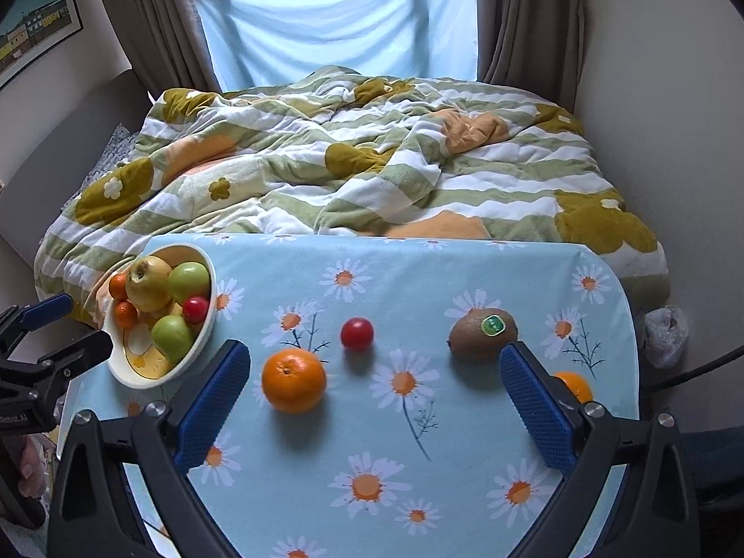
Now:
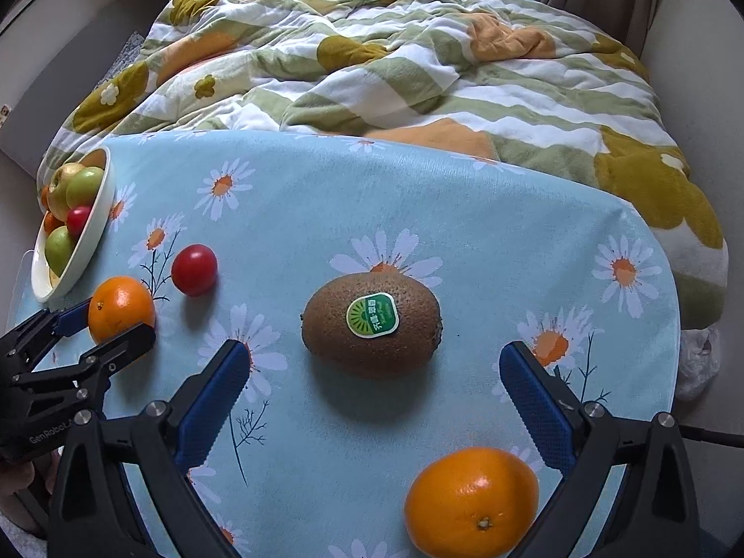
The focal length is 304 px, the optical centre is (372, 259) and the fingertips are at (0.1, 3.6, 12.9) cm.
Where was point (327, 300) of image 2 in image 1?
[468, 326]
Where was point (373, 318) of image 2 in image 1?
[494, 326]
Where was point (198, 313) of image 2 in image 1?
[362, 363]
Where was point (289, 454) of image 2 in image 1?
[455, 426]
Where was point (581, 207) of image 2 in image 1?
[559, 257]
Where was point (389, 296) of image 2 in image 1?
[495, 316]
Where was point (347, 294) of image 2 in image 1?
[475, 321]
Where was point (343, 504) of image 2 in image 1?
[495, 444]
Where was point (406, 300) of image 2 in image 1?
[503, 316]
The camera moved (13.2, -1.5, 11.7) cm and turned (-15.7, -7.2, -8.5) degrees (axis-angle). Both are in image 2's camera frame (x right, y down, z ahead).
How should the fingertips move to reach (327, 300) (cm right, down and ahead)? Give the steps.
Same point in image 1: (468, 326)
Lens distortion: small
Without the rotation = (468, 326) rotated by (15.7, 7.2, 8.5) degrees = (503, 259)
Shift in x = 503 - 327 = 176 px
Pixels from centre = 503 - 372 = 131 px
Depth = (focal length * move right - pixels from centre * move ahead) / shift = (304 * 13.2 - 131 * 11.7) / 176 = (4012.8 - 1532.7) / 176 = 2480.1 / 176 = 14.1 cm
Right of the camera = (x - centre x) * depth / focal length = (327 - 372) * 14.1 / 304 = -2.1 cm
Down from the camera = (y - centre y) * depth / focal length = (300 - 259) * 14.1 / 304 = 1.9 cm
Offset = (right, down, depth) - fingertips = (-2.1, 1.9, 14.1) - (0.1, 3.6, 12.9) = (-2.2, -1.7, 1.2) cm
Between the fingers? no
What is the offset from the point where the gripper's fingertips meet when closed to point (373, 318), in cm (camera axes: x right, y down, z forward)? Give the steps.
Same point in image 1: (494, 326)
Lens distortion: too large to triangulate
Depth by eye ≈ 12.1 cm
Right of the camera = (x - centre x) * depth / focal length = (373 - 372) * 12.1 / 304 = 0.0 cm
Down from the camera = (y - centre y) * depth / focal length = (318 - 259) * 12.1 / 304 = 2.3 cm
Offset = (right, down, depth) - fingertips = (0.0, 2.3, 12.1) - (0.1, 3.6, 12.9) = (-0.1, -1.3, -0.8) cm
Between the fingers? maybe
